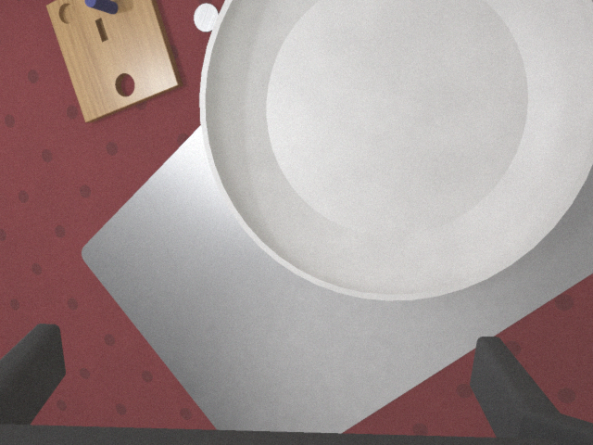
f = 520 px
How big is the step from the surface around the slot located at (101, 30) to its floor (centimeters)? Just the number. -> 0.7
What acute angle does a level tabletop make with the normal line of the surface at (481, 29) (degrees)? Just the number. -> 90
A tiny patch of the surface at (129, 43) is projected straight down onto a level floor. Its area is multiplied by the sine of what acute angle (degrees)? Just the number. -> 90
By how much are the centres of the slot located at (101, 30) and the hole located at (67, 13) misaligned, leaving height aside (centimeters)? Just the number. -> 3.7
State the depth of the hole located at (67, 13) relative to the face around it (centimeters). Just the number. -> 0.5
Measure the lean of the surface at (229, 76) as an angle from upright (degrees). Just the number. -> 46
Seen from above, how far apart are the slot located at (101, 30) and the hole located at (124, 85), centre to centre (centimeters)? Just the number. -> 5.0
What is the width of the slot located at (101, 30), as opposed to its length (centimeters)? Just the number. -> 0.7
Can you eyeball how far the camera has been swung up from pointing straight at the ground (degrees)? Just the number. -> 20
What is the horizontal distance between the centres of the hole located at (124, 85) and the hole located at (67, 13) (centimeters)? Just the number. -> 8.1
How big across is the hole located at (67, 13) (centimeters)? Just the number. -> 1.7
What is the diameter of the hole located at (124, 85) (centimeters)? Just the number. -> 2.0
